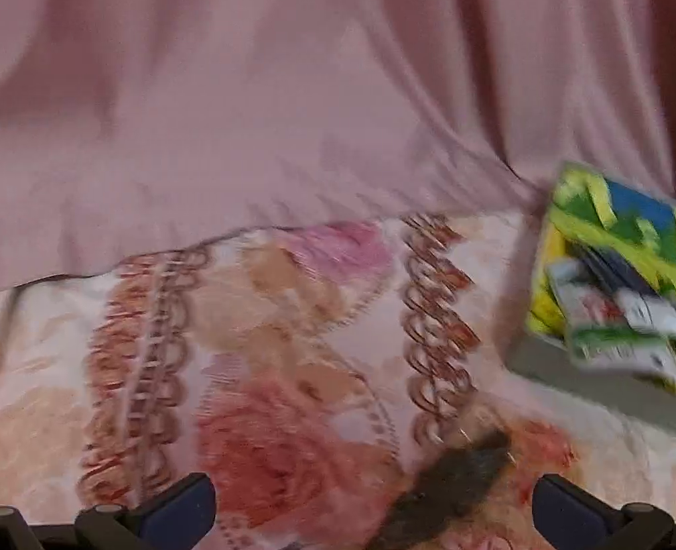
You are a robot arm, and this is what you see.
The 3D distance between point (251, 100) and point (356, 452) comes to 315 millimeters.
The segment joining point (362, 13) and point (268, 377) has a length of 360 millimeters.
Going straight from point (159, 127) to point (222, 136) covers 55 millimeters.
The camera is separated from point (356, 452) by 224 millimeters.
Point (268, 377) appears at a camera distance of 248 millimeters.
Point (605, 95) lies at roughly 433 millimeters from the camera.
From the lens, point (251, 100) is about 413 millimeters away.
